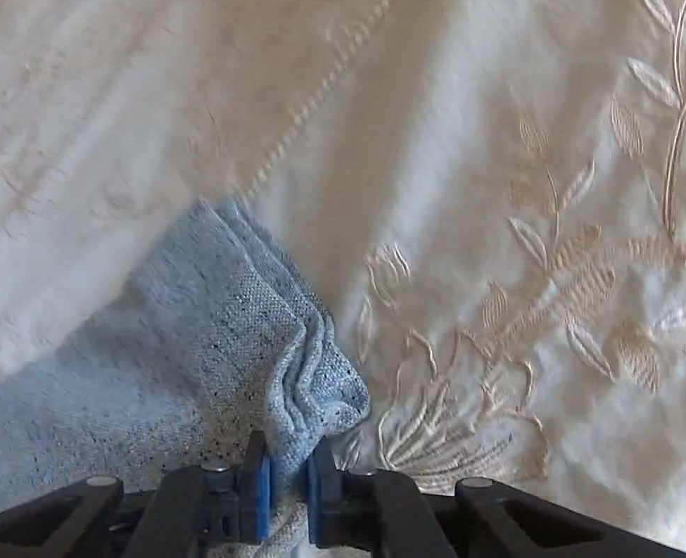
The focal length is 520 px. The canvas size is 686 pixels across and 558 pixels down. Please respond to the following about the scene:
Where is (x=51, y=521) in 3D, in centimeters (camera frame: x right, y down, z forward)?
(-4.7, 3.9, 6.8)

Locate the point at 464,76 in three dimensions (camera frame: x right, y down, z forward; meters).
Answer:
(0.041, -0.068, 0.163)

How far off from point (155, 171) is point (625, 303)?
231 millimetres

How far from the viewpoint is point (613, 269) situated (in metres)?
0.133

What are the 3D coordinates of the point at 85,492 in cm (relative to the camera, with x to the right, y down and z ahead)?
(-4.3, 3.6, 7.5)

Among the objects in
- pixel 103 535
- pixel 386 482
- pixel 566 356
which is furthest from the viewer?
pixel 566 356

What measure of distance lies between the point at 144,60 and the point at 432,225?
0.255 m

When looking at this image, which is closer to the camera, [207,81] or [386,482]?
[386,482]

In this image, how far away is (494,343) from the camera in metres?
0.149

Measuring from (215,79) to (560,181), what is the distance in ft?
0.660

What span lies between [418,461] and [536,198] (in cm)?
8.7

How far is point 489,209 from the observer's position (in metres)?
0.157

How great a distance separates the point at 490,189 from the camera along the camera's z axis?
15.7 cm

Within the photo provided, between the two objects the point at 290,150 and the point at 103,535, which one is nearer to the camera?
the point at 103,535

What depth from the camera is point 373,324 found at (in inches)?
6.67

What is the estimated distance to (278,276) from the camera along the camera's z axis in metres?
0.178

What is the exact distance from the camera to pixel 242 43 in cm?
26.6

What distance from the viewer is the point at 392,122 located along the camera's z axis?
179mm

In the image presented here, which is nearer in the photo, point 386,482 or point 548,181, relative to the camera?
point 386,482

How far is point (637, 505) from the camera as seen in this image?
0.385ft

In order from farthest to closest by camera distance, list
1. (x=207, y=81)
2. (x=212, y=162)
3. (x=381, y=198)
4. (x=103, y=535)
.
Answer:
(x=207, y=81) > (x=212, y=162) > (x=381, y=198) > (x=103, y=535)

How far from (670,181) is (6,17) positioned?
0.710 metres

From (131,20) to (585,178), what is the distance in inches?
14.41
